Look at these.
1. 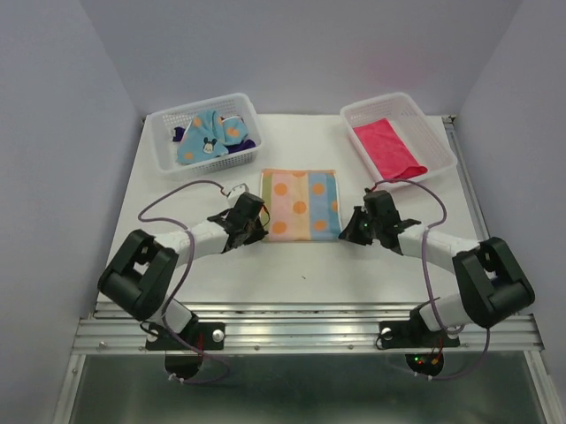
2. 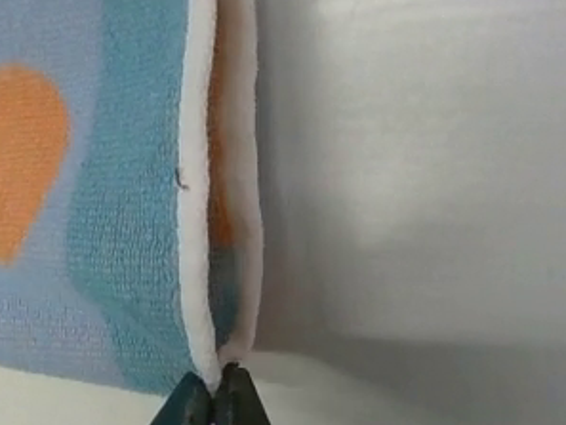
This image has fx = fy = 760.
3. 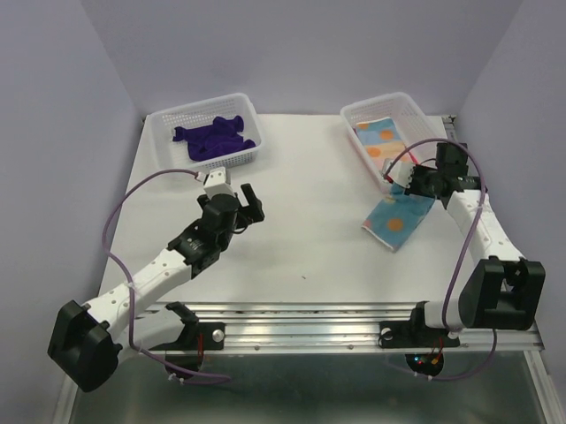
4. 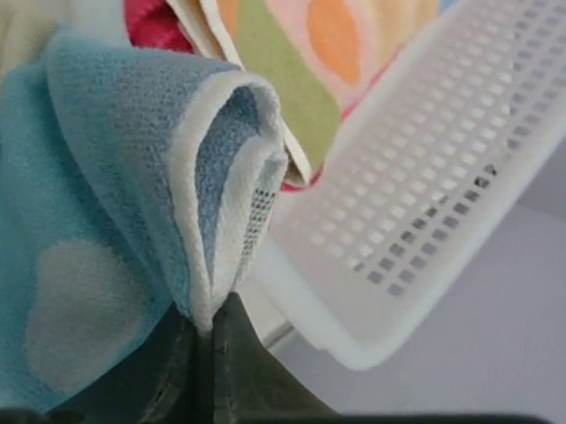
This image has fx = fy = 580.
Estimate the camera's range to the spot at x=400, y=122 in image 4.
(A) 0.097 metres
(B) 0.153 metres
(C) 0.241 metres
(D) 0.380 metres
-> D
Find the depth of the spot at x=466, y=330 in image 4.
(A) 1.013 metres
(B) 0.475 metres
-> B
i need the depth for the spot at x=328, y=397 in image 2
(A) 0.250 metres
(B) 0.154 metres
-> B
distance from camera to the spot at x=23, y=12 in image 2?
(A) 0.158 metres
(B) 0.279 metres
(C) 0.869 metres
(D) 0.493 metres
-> A
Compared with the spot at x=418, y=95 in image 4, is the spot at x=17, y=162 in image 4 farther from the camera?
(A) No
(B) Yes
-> A
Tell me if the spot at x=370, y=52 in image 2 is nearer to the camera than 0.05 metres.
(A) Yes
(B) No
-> B
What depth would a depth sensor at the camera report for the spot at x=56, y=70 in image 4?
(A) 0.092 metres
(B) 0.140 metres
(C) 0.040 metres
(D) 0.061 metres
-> B
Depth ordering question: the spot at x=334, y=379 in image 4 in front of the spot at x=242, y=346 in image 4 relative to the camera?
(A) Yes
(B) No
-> B
